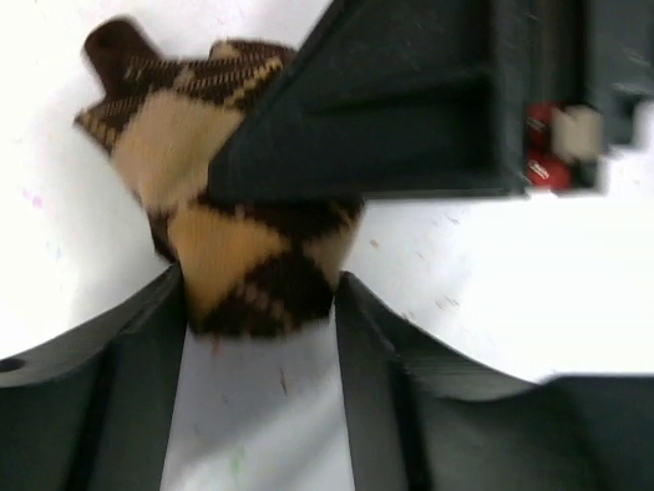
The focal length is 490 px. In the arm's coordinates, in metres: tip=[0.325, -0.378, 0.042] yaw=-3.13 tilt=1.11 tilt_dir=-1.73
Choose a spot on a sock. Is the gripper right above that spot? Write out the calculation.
Sock: pixel (260, 263)
Going straight down, the gripper lands at: (262, 280)
Error right in the image: about -0.009 m
Error up in the image: about 0.002 m
Image right, in the arm's axes = (cos(yaw), sin(yaw)) = (cos(-3.13), sin(-3.13)) = (-1.000, -0.012)
Image up, in the arm's axes = (-sin(yaw), cos(yaw)) = (0.012, -1.000)
Move = error right * image right + error up * image up = -0.009 * (-1.000, -0.012) + 0.002 * (0.012, -1.000) = (0.009, -0.002) m
New position = tip + move = (0.325, -0.378) + (0.009, -0.002) = (0.334, -0.380) m
Length of the move = sqrt(0.009^2 + (-0.002)^2) = 0.009 m
Lined up (within 0.02 m)? 0.009 < 0.02, so yes
